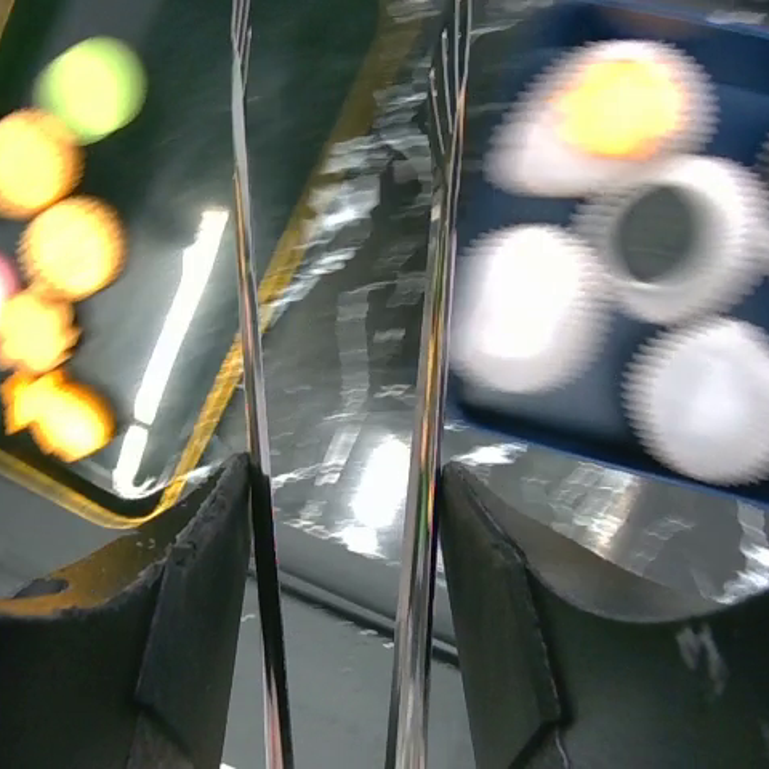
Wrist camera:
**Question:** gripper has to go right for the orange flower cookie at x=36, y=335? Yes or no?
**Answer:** No.

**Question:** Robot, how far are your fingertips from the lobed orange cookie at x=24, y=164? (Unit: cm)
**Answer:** 27.3 cm.

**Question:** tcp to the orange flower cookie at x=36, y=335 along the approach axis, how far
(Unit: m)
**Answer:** 0.154 m.

